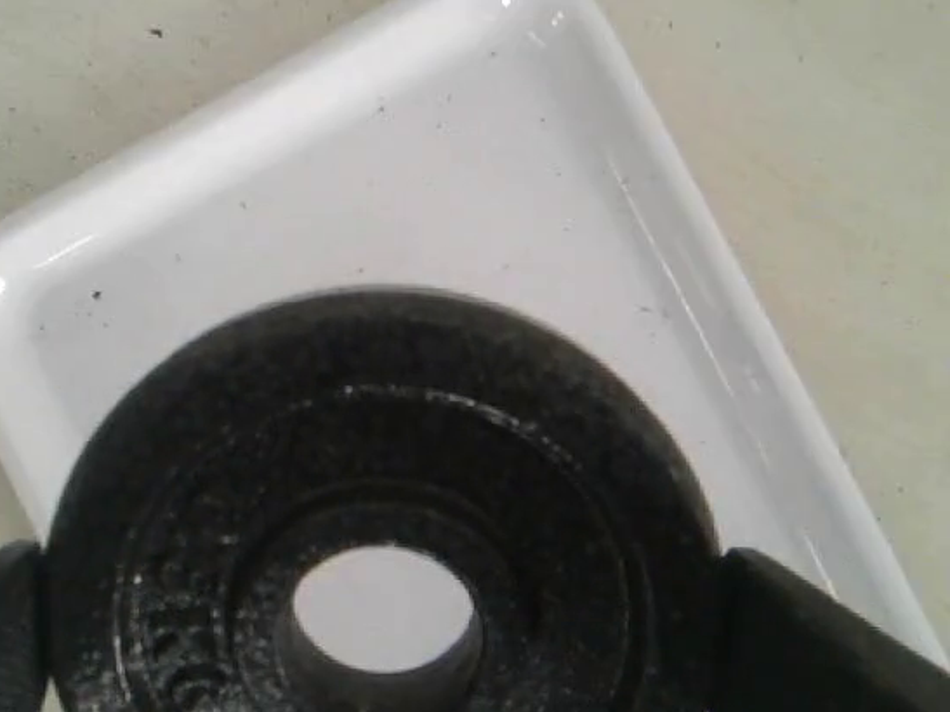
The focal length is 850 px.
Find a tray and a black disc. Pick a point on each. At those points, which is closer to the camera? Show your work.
Tray: at (473, 145), depth ≈ 23.8 cm
Black disc: at (327, 426), depth ≈ 9.0 cm
Comparison: 9.0 < 23.8
Closer to the camera: black disc
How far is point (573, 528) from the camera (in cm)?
9.2
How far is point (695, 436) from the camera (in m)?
0.234
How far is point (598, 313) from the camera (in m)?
0.236
